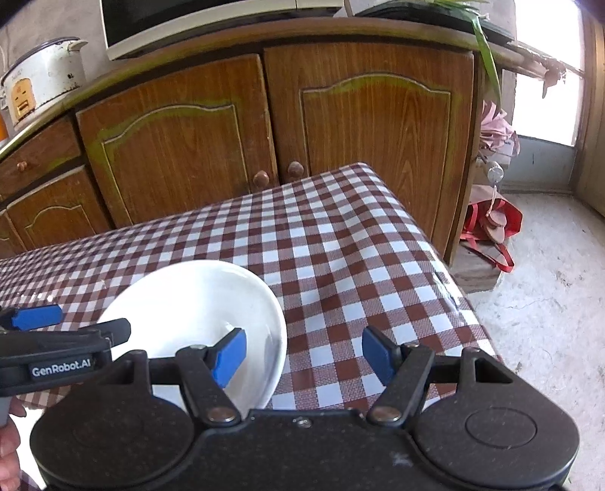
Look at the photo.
The direct distance between the spot at pixel (133,359) and the red bag at (491,223) works out to 36 inches.
By my estimate, the spot at pixel (265,270) is 10 inches from the camera.
Checking the red bag at (491,223) against the spot at pixel (133,359), the farther from the camera turns out to be the red bag at (491,223).
